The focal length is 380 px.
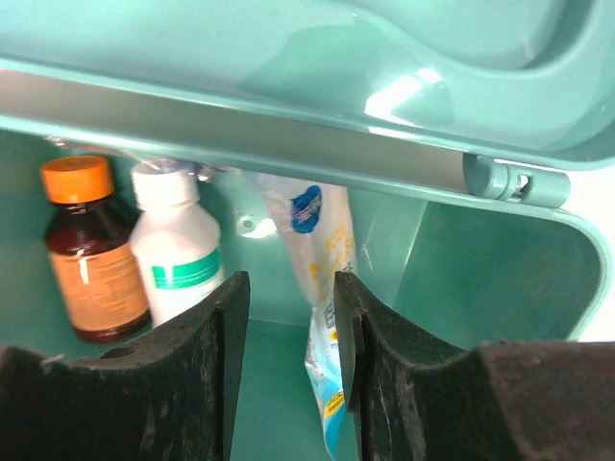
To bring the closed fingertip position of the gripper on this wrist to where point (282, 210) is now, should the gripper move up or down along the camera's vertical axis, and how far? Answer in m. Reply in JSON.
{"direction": "up", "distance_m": 0.028}

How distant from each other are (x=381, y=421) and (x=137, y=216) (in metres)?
0.19

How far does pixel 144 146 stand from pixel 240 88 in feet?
0.09

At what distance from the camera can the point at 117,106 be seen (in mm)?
83

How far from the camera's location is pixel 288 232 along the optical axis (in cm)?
17.2

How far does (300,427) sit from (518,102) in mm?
178

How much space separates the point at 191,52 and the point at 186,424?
8.3 cm

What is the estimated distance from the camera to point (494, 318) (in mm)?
143

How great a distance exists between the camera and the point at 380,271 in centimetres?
24.2

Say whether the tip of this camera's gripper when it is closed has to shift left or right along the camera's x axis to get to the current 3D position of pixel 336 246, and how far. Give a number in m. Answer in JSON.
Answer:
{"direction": "right", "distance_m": 0.019}

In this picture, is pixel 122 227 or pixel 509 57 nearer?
pixel 509 57

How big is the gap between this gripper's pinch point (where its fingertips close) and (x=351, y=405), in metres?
0.06

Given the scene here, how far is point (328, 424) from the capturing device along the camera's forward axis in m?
0.18

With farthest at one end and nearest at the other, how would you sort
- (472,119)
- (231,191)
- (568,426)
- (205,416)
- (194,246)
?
(231,191) > (194,246) > (472,119) > (205,416) > (568,426)

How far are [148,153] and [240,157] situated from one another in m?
0.02

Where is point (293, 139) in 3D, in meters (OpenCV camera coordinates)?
(-0.004, -0.023, 0.093)

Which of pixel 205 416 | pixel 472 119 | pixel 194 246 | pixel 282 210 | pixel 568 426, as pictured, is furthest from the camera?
pixel 194 246

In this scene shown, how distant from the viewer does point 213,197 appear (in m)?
0.22

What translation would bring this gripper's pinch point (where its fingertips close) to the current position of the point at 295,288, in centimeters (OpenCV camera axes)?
(-0.2, 1.9, 10.0)

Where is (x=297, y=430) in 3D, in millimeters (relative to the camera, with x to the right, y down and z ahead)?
(-6, 103, 195)

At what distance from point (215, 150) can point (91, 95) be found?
0.03 meters

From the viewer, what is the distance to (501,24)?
102 mm

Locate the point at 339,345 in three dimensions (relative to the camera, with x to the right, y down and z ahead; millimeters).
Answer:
(10, 37, 124)

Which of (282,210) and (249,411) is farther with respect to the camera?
(249,411)

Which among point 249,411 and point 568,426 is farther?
point 249,411

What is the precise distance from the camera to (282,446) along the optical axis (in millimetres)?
187

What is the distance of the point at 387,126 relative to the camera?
0.301 ft
